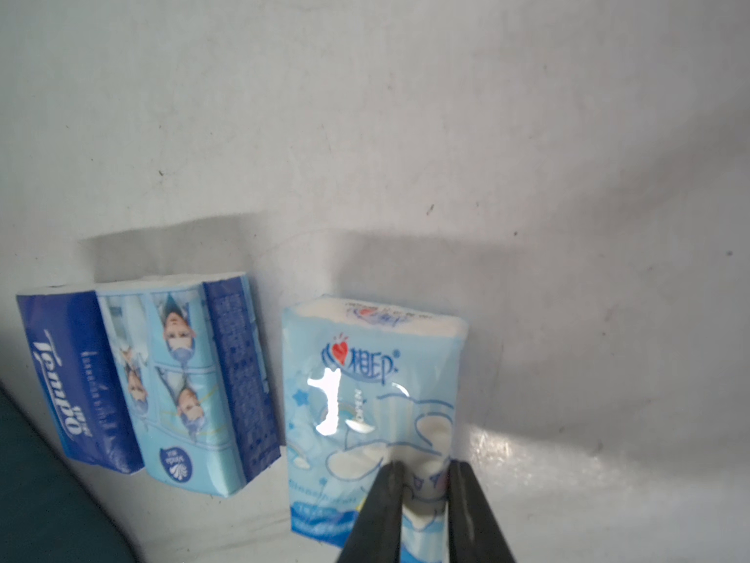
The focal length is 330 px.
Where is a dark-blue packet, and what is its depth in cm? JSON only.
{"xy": [69, 377], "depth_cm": 13.1}
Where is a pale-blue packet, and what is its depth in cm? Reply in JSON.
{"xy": [371, 387], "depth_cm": 8.5}
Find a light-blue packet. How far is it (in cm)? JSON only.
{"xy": [182, 387], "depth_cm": 11.2}
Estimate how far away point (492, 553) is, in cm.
6.2
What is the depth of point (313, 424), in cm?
9.2
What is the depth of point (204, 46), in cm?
11.4
